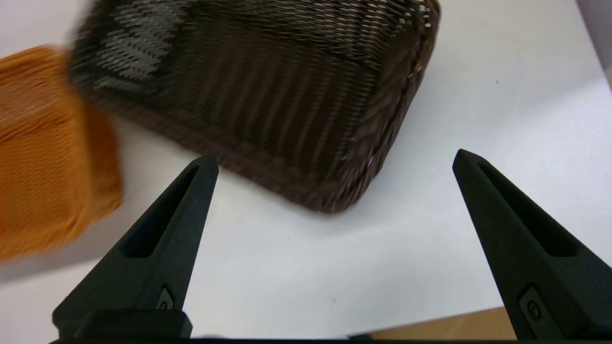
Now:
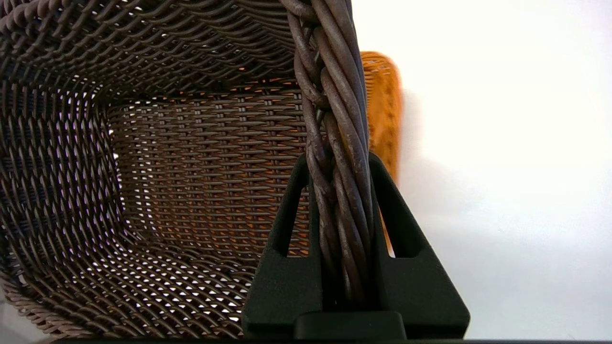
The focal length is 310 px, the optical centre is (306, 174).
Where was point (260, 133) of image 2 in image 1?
out of view
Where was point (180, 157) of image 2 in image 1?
out of view
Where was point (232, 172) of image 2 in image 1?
out of view
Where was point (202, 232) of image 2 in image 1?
out of view
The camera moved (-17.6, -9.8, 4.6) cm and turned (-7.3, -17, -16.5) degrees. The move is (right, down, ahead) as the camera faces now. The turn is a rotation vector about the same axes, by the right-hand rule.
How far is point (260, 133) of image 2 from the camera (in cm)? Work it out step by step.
Same point in image 1: out of view, so can't triangulate
Depth by eye ≈ 24.7 cm
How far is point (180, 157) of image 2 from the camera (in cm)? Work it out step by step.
Same point in image 1: out of view, so can't triangulate
Depth by eye ≈ 27.6 cm
